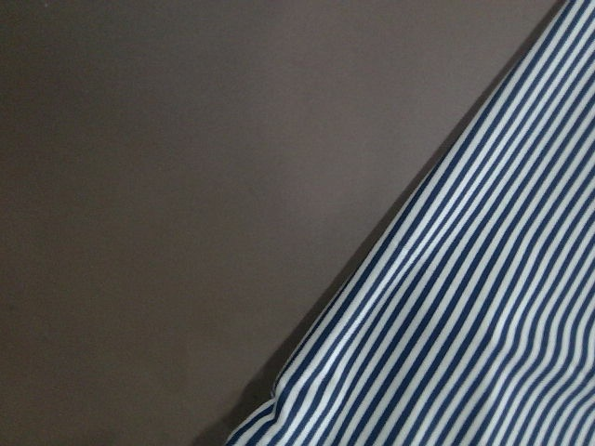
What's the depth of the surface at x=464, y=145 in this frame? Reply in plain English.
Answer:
210 millimeters from the camera.
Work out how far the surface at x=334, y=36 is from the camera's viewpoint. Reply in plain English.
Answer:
Around 210 millimeters.
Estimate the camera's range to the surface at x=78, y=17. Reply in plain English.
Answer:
Close to 199 millimeters.
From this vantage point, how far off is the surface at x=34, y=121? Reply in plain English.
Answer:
That's 193 millimeters.
